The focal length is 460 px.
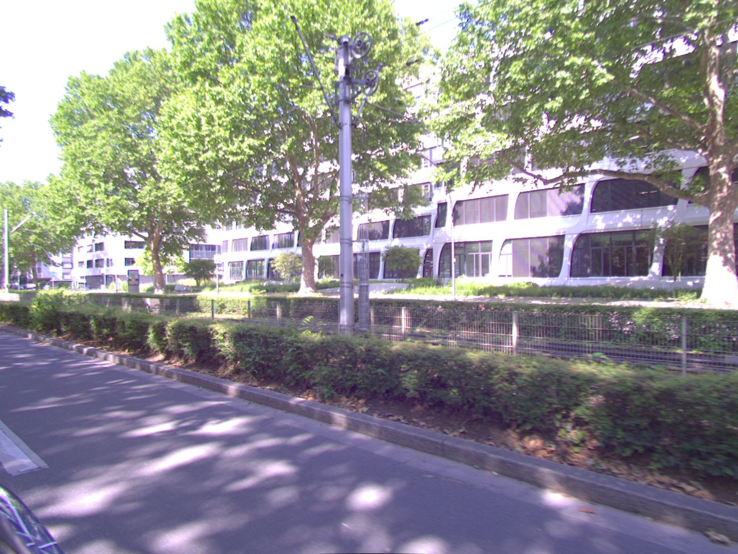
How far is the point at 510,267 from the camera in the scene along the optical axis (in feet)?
121

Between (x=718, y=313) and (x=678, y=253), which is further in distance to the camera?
(x=678, y=253)

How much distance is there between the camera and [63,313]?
1300 centimetres

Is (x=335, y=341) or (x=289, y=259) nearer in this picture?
(x=335, y=341)

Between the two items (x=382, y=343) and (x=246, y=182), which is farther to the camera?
(x=246, y=182)

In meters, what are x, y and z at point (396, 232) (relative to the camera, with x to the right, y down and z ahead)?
(3.11, -4.91, 51.92)

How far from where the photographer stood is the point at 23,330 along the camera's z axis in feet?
48.9

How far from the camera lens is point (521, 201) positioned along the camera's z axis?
3587cm

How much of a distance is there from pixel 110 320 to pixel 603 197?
31372 mm

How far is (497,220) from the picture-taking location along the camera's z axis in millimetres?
37153

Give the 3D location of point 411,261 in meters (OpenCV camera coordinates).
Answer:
(3.43, -1.25, 37.28)

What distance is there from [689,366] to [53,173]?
5870cm

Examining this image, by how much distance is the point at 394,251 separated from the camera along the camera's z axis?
36859 millimetres

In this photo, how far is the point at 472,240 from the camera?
38.9m

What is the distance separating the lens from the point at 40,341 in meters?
12.6

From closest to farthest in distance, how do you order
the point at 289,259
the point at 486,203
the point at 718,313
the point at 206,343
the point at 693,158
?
the point at 206,343
the point at 718,313
the point at 693,158
the point at 486,203
the point at 289,259

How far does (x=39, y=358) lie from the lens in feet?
31.6

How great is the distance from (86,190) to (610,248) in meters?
45.3

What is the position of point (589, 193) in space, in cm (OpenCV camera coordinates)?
(1556, -569, 3219)

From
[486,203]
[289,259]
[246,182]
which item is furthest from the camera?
[289,259]

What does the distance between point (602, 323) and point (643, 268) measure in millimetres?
30750

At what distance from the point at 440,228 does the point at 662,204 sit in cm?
1697

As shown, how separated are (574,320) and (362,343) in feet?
16.1
